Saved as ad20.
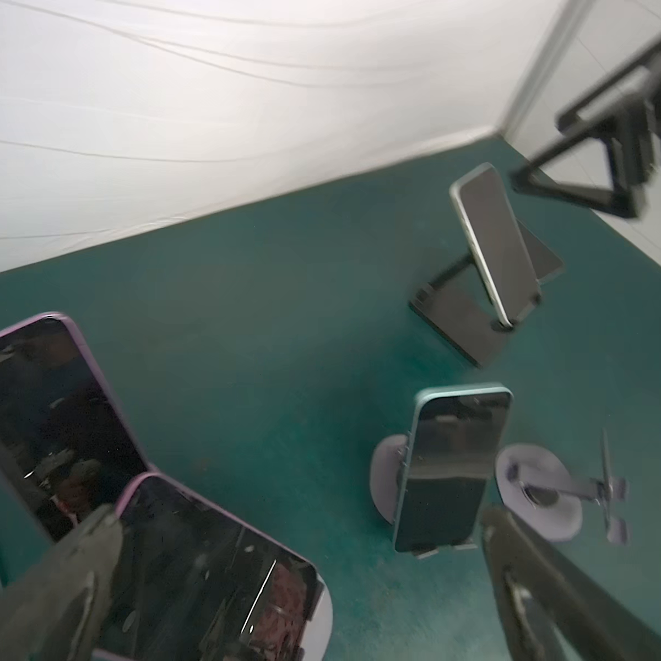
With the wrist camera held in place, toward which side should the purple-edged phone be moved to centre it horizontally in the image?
right
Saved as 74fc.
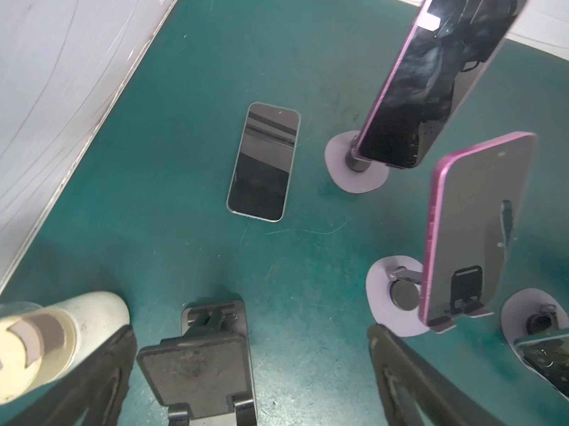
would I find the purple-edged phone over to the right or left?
right
